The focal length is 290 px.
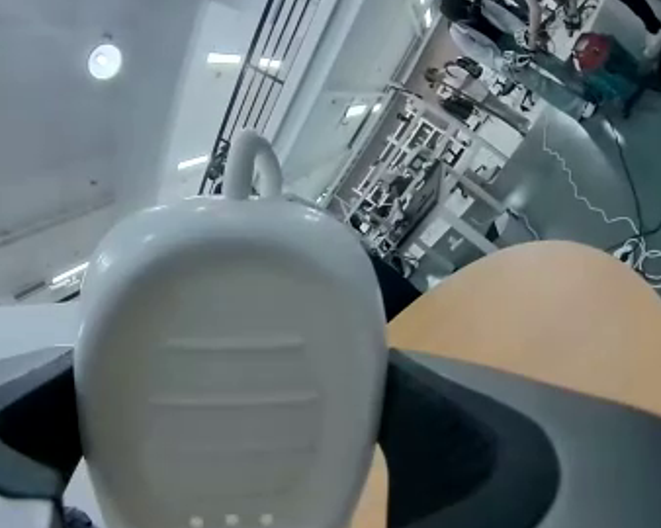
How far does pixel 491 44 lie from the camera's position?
1575 mm

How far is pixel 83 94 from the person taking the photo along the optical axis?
2890mm

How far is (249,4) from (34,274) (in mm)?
6784

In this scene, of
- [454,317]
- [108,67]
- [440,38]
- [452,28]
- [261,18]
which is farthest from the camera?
[440,38]

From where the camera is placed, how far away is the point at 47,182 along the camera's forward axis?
337.3 centimetres

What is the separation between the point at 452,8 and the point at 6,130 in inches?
211.96

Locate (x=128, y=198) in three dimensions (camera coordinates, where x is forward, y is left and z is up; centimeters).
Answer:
(513.7, 422.4, 130.1)

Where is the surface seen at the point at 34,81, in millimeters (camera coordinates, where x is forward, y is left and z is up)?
(2154, 3860, 2397)

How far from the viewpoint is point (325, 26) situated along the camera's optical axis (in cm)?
264.4

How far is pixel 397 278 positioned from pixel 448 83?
2.972 m

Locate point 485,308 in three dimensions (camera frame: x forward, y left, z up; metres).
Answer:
(0.494, -0.255, -0.075)

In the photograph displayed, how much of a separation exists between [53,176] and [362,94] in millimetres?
5514

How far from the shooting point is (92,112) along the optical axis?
127.00 inches

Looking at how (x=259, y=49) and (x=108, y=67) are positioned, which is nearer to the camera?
(x=108, y=67)

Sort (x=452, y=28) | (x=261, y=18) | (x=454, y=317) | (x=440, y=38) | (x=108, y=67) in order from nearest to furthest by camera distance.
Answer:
(x=454, y=317)
(x=452, y=28)
(x=108, y=67)
(x=261, y=18)
(x=440, y=38)

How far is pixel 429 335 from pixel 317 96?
335.8cm

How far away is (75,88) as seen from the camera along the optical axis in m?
2.730

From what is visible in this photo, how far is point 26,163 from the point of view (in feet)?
9.259

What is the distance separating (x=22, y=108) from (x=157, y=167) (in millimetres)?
2972

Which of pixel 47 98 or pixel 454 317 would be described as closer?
pixel 454 317

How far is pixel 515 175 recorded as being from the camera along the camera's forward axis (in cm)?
281.0

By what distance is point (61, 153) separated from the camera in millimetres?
3251
